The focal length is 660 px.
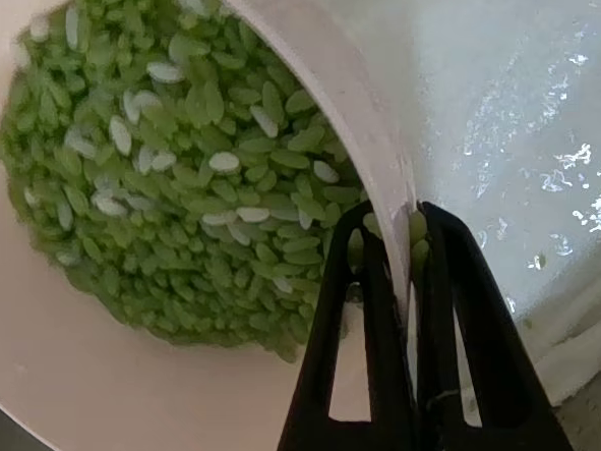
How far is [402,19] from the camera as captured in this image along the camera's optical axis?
33.9 centimetres

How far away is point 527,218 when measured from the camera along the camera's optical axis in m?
0.349

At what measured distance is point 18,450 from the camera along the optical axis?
34.2cm

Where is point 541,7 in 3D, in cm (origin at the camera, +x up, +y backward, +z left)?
(10.6, -31.6, -11.8)

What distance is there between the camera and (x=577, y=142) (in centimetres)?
33.0

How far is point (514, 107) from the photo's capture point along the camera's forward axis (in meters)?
0.334

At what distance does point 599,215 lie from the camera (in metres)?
0.337

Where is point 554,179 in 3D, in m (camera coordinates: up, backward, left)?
(0.024, -0.338, -0.134)

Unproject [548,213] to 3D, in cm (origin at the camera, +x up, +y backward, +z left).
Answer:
(0.7, -34.4, -13.3)

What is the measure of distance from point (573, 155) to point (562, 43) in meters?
0.056

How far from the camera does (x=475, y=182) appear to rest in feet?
1.153

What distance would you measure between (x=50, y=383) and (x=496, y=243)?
0.248 metres

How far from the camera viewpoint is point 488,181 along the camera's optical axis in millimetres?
349

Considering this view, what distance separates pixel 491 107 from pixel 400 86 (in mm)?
49

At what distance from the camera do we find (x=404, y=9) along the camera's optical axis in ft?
1.106

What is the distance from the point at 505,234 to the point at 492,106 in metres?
0.070
